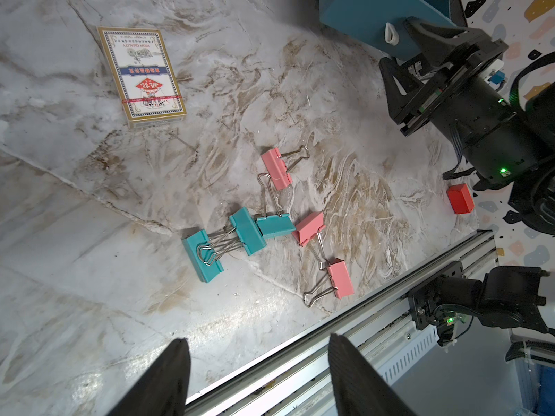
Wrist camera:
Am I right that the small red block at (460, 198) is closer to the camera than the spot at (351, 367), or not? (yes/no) No
